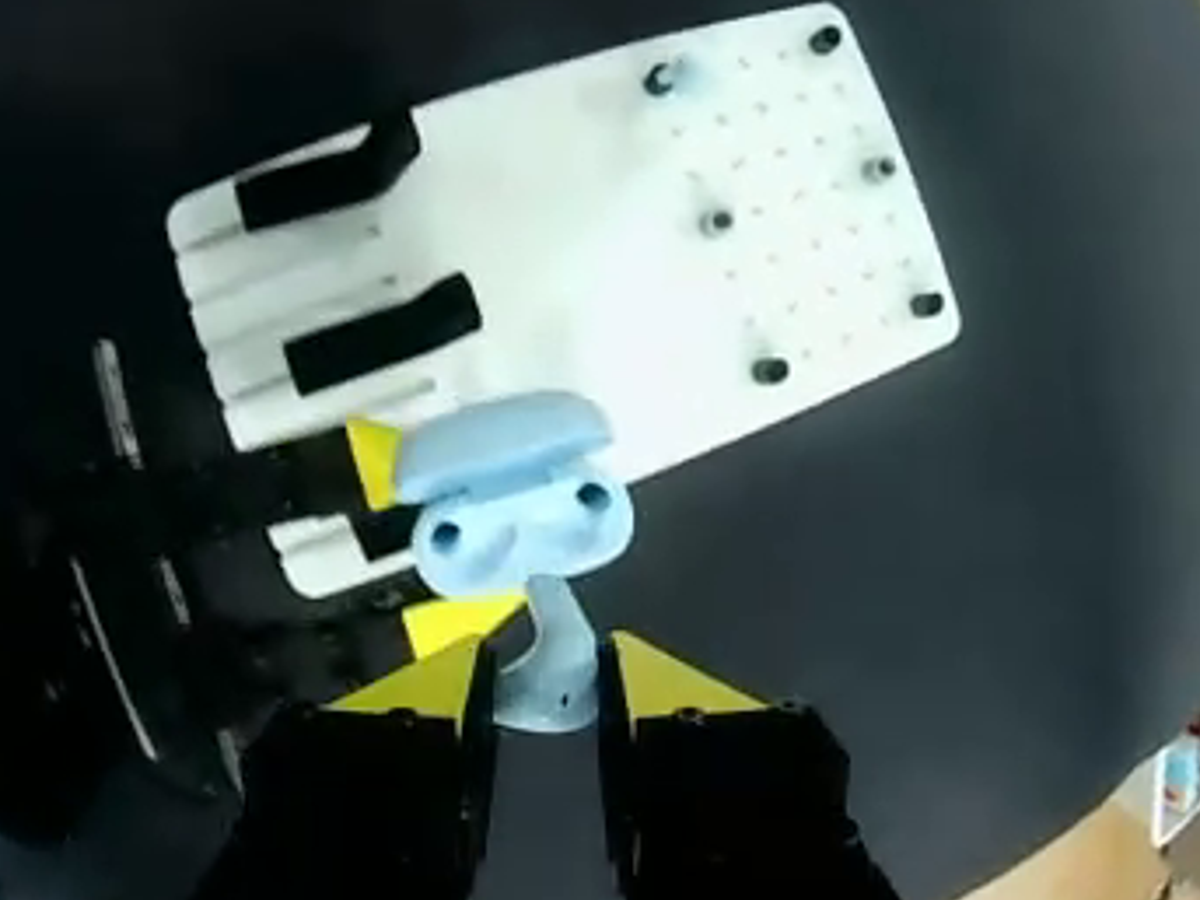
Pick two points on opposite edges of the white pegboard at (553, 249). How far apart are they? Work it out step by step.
Physical span ≈ 15.8 cm
Endpoints: (498, 84), (629, 476)
Apparent span = √((629 − 498)² + (476 − 84)²) = 413 px
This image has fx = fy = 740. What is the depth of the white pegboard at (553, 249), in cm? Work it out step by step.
Depth = focal length × physical span ÷ apparent span = 740 × 15.8 ÷ 413 = 28.3 cm
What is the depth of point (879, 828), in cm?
30.3
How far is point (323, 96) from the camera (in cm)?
26.5
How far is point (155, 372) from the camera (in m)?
0.256
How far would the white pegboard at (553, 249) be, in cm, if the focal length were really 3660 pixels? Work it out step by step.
Depth = focal length × physical span ÷ apparent span = 3660 × 15.8 ÷ 413 = 140.0 cm
